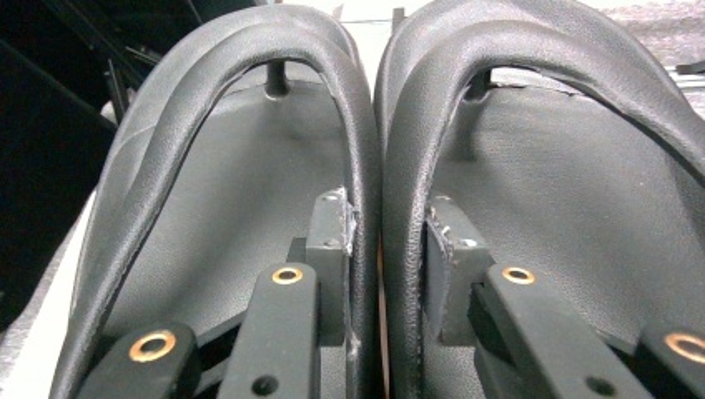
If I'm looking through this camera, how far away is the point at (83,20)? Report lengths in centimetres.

103.8 centimetres

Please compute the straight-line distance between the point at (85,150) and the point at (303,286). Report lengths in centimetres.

136.2 centimetres

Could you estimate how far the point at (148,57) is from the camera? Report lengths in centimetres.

126.6 centimetres

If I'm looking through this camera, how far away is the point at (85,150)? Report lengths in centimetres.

113.5 centimetres

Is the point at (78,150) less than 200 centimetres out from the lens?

yes

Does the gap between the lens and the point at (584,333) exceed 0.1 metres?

no

